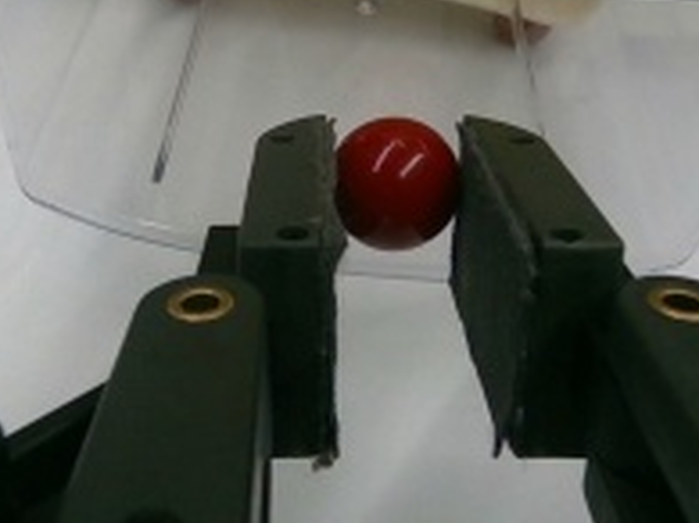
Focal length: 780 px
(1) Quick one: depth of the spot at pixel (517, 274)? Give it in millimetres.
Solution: 83 millimetres
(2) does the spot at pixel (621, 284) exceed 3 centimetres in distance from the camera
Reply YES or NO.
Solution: YES
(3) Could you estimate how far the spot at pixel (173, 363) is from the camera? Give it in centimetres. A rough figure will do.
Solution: 7 centimetres
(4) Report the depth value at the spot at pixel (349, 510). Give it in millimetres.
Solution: 140 millimetres
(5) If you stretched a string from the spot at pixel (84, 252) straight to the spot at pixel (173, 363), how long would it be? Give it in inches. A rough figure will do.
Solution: 4 inches
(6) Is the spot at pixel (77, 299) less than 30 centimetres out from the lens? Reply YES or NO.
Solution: YES
